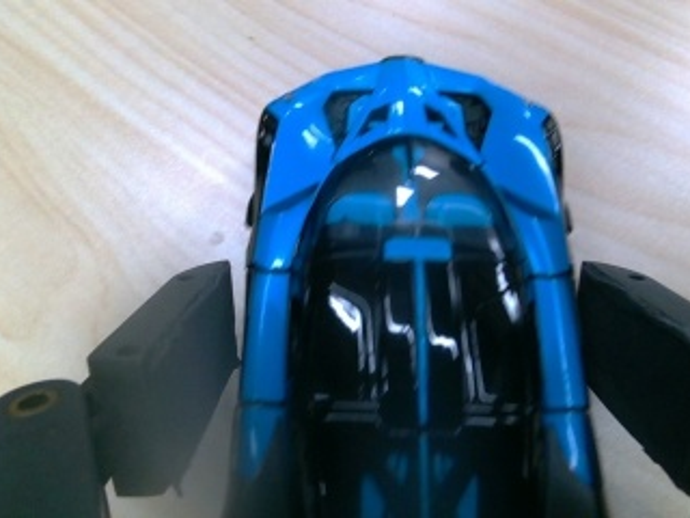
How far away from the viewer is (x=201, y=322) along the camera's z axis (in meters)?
0.078

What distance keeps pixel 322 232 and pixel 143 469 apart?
1.65 inches

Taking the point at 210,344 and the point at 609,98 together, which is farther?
the point at 609,98

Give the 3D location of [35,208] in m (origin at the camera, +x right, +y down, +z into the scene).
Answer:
(-0.082, -0.013, 0.127)

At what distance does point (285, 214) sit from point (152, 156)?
73mm

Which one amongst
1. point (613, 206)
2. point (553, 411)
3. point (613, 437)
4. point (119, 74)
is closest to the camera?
point (553, 411)

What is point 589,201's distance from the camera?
11.9 centimetres

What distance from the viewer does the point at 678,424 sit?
0.206 ft

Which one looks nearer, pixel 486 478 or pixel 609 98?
pixel 486 478

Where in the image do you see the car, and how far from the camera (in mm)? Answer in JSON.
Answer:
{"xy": [408, 130], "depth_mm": 77}

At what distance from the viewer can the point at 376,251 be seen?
74 mm

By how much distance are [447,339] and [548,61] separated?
0.107m

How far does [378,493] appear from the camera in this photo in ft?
0.223

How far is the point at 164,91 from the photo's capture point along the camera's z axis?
0.139m

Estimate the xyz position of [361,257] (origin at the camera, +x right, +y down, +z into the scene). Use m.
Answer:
(0.003, 0.000, 0.074)

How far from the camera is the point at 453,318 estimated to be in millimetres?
71

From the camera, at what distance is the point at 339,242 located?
0.075 metres
